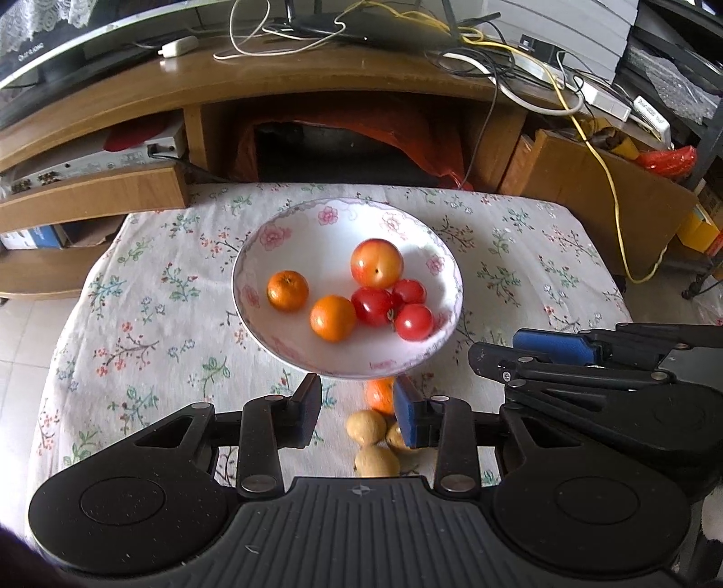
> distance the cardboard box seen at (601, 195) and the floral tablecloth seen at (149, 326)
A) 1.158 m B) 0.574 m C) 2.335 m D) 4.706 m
B
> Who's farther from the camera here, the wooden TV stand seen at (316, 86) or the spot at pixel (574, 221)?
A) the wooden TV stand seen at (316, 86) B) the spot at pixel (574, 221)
B
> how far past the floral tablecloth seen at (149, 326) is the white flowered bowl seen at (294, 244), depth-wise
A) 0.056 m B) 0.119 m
A
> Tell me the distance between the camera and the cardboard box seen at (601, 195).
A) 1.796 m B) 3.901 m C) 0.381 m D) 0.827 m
C
